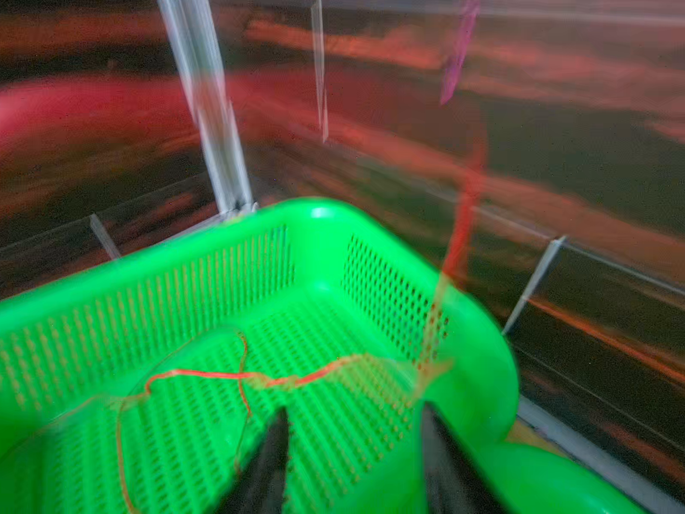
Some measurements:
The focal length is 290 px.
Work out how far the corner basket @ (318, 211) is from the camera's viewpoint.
12.2 in

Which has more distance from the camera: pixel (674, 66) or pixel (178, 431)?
Pixel (178, 431)

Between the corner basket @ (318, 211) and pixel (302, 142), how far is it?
3.8 in

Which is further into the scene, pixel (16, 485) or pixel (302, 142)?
Pixel (302, 142)

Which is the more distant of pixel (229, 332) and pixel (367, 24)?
Pixel (229, 332)

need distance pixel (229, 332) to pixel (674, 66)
14.3 in

